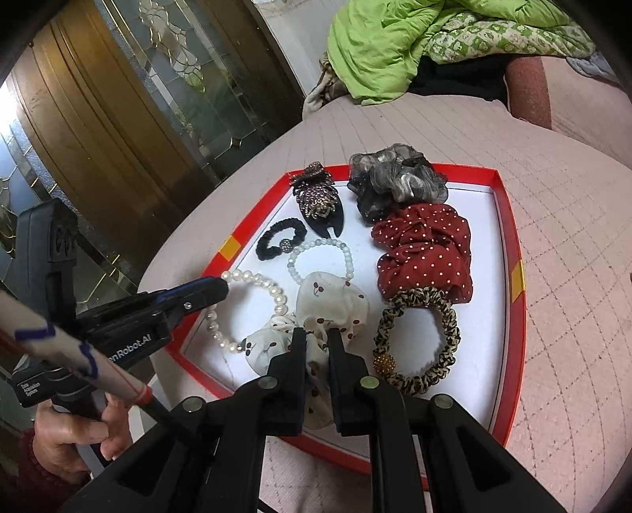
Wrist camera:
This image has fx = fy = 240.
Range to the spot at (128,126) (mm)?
About 497 mm.
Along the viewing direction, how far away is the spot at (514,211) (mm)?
About 172 mm.
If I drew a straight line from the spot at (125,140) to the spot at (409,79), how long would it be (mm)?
About 831 mm.
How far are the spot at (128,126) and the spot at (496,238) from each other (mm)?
About 919 mm.
